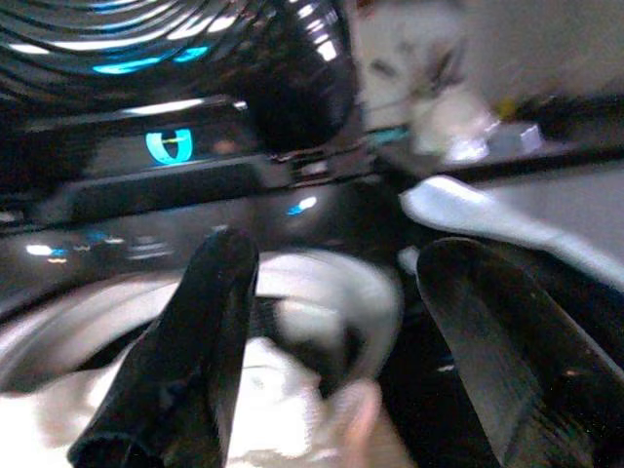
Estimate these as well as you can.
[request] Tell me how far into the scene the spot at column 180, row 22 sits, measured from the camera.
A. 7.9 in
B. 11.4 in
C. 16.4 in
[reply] C. 16.4 in
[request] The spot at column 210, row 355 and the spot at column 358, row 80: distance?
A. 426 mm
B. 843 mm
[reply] A. 426 mm
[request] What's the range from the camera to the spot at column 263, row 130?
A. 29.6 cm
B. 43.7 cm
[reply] B. 43.7 cm
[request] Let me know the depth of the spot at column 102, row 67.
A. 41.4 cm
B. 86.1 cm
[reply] A. 41.4 cm
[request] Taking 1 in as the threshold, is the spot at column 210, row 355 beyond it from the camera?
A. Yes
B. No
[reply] A. Yes
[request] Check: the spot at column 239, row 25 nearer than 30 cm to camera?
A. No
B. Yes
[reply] A. No
